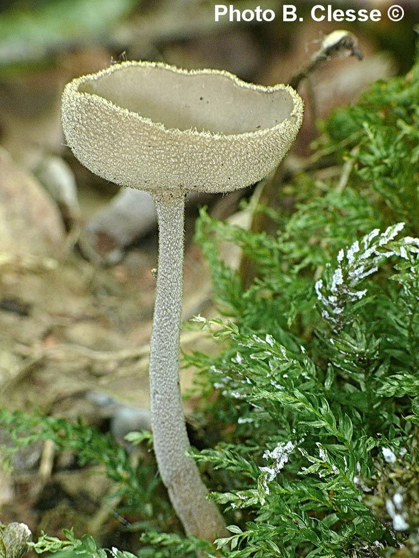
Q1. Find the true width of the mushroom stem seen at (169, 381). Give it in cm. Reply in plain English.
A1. It measures about 0.4 centimetres.

